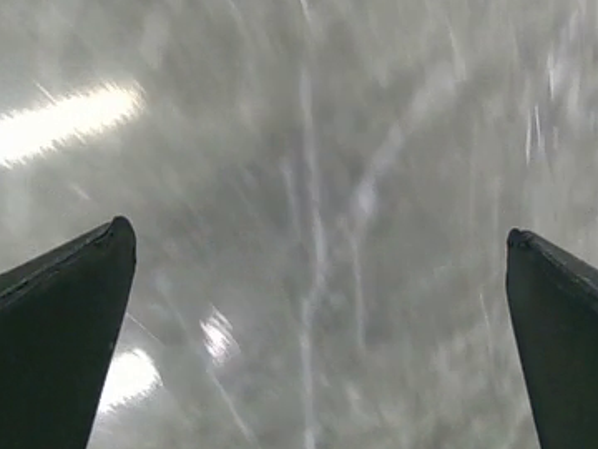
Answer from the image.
### depth of the spot at pixel x=171, y=90
In cm, please. Number only.
32.0

### Work out how far the spot at pixel x=489, y=167 is from the camera's viewpoint. In cm, please. Number only.
35.9

### What's the distance to the spot at pixel x=181, y=288 from the camera position, in cm? Number only.
33.2

### Can you tell how far the spot at pixel x=573, y=52 is from the camera, in cm? Number only.
36.3

### So how far away from us is the spot at pixel x=548, y=288 in this picture, in cm? Number only.
11.6

